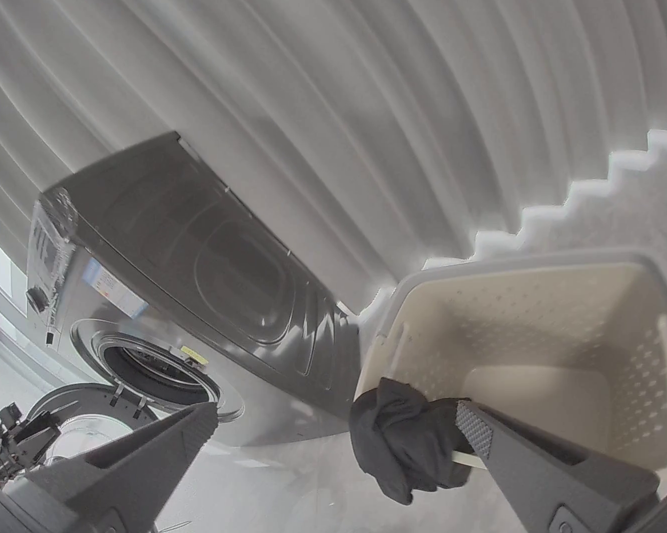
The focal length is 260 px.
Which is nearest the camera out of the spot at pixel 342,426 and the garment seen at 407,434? the garment seen at 407,434
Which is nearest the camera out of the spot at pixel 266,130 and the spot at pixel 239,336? the spot at pixel 239,336
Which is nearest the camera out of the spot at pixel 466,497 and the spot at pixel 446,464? the spot at pixel 446,464
